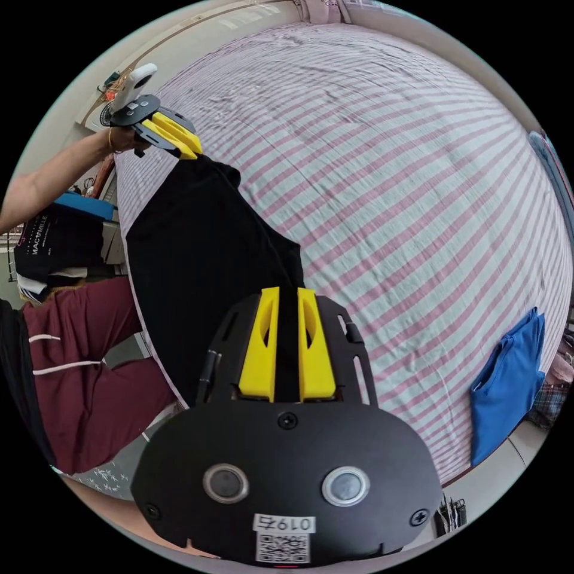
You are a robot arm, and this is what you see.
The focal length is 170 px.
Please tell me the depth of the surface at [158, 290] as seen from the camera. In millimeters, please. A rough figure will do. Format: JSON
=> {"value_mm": 298}
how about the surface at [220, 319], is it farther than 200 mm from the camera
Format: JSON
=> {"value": true}
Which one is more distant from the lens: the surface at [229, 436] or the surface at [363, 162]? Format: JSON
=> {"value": "surface at [363, 162]"}
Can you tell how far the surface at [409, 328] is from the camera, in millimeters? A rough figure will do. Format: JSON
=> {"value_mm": 197}
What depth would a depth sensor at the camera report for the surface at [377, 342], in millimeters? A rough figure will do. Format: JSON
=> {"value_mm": 211}
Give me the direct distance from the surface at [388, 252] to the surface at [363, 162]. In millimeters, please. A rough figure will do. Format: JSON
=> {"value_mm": 152}
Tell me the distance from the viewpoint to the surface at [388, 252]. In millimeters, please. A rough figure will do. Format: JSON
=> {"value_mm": 204}
